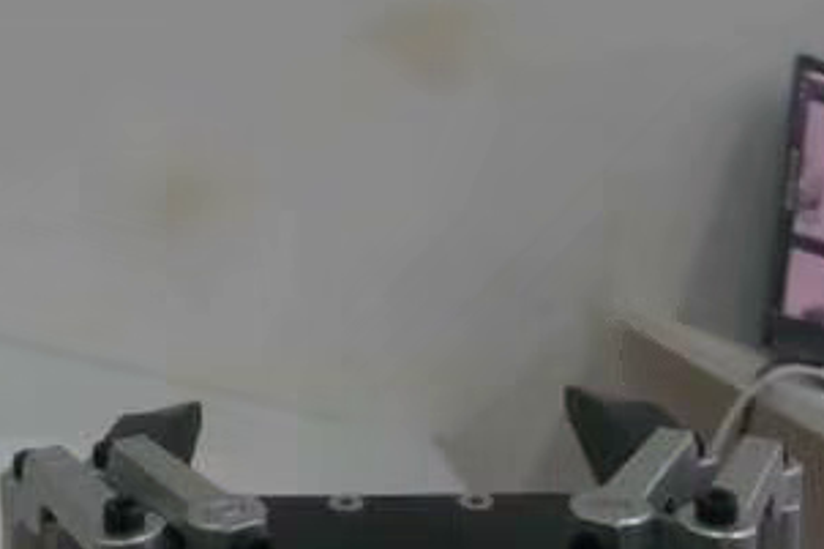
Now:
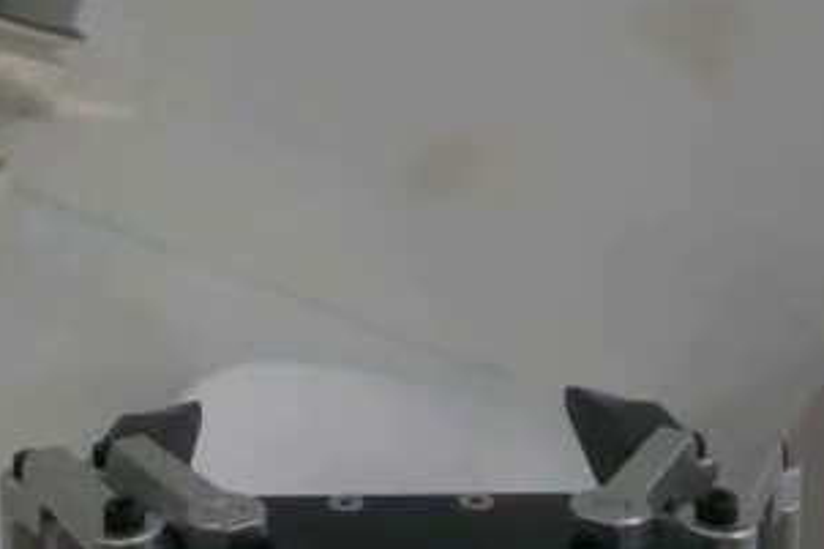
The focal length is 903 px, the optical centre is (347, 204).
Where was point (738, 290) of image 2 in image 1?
[488, 291]
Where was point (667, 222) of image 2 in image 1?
[410, 232]
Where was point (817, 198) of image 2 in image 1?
[553, 193]
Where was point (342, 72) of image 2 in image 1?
[60, 115]
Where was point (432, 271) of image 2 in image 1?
[179, 307]
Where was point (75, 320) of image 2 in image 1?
out of view
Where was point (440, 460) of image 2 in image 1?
hidden
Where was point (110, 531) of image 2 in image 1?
on the gripper
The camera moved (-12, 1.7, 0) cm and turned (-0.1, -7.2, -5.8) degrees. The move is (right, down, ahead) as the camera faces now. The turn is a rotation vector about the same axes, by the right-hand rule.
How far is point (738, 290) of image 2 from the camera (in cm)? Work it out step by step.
Same point in image 1: (488, 291)
Lens distortion: small
Without the rotation = (488, 291) rotated by (0.1, 7.2, 5.8) degrees = (597, 312)
Parallax in x = 597 − 738 = -141 px
Pixels from centre = 597 − 347 = 250 px
Depth = (focal length × move right − pixels from centre × move ahead) ÷ parallax = (903 × (-12) − 250 × 0) ÷ (-141) = (-10836 − 0) ÷ (-141) = -10836 ÷ (-141) = 76.9 cm
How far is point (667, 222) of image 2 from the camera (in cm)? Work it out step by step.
Same point in image 1: (410, 232)
Lens distortion: small
Without the rotation = (410, 232) rotated by (0.1, 7.2, 5.8) degrees = (522, 243)
Parallax in x = 522 − 667 = -145 px
Pixels from centre = 522 − 347 = 175 px
Depth = (focal length × move right − pixels from centre × move ahead) ÷ parallax = (903 × (-12) − 175 × 0) ÷ (-145) = (-10836 − 0) ÷ (-145) = -10836 ÷ (-145) = 74.7 cm
